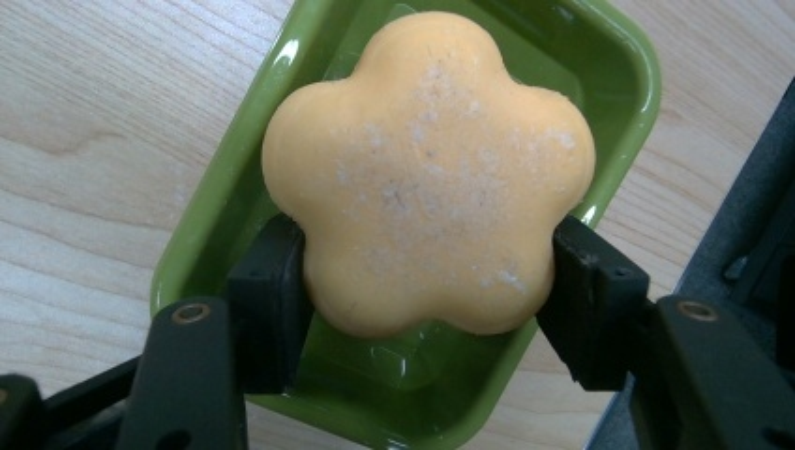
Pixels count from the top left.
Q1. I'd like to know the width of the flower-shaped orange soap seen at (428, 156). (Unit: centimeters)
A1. Around 5.8 centimeters across.

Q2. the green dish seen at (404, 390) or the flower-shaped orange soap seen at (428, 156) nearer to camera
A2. It looks like the flower-shaped orange soap is nearer.

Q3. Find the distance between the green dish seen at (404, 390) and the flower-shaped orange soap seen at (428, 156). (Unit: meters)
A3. I'd say 0.088 meters.

